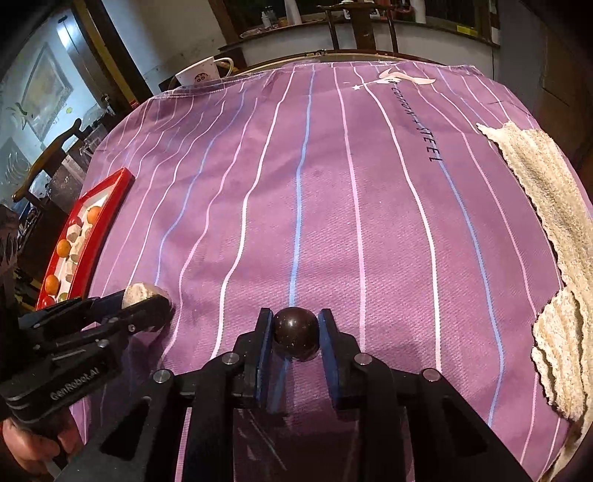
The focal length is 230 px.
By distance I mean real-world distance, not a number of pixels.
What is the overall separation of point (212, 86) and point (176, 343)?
535 mm

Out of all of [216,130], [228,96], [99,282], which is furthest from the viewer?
[228,96]

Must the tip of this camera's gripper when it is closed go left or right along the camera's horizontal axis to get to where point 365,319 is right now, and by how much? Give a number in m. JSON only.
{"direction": "right", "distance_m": 0.039}

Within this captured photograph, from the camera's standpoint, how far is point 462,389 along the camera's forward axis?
0.08 meters

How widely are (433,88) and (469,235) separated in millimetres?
304

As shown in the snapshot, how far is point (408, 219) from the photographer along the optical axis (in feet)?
0.47

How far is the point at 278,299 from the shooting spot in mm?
137

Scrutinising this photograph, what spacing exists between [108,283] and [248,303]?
18.4 centimetres

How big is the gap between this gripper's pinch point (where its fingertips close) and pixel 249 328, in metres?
0.03

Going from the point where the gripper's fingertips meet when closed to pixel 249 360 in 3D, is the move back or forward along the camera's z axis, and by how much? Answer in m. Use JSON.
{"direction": "back", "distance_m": 0.052}

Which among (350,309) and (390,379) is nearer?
(390,379)

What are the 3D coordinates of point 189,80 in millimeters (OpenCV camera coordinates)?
(-236, -401, 366)

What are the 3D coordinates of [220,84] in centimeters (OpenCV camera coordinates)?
(-16.8, -39.7, 39.9)

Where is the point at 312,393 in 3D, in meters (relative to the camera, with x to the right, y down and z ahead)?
(0.011, 0.073, 0.104)

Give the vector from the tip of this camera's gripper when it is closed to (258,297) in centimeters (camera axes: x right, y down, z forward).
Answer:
(-2.3, -1.1, 1.2)

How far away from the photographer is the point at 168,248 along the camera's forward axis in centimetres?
18.8

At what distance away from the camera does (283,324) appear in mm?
110

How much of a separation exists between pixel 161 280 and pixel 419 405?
195 millimetres

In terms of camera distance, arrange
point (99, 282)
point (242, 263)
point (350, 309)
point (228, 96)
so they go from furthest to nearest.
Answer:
point (228, 96) > point (99, 282) > point (242, 263) > point (350, 309)

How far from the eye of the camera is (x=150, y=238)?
20.4cm

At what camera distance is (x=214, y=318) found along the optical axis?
140 mm

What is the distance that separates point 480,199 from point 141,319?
0.27 m

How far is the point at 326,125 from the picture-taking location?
0.22 meters

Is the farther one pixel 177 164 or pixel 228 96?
pixel 228 96

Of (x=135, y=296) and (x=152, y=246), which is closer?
(x=135, y=296)

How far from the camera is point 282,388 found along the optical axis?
0.358ft

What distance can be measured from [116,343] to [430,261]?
19.2cm
